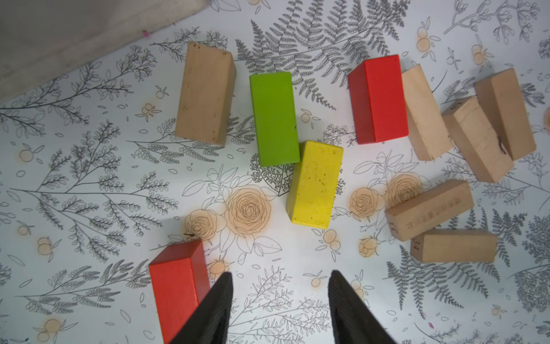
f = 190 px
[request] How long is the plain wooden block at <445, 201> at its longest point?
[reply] Approximately 3.1 in.
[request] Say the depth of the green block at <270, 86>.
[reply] Approximately 5.3 in.
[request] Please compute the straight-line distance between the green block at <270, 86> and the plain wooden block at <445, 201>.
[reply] Approximately 7.0 in.
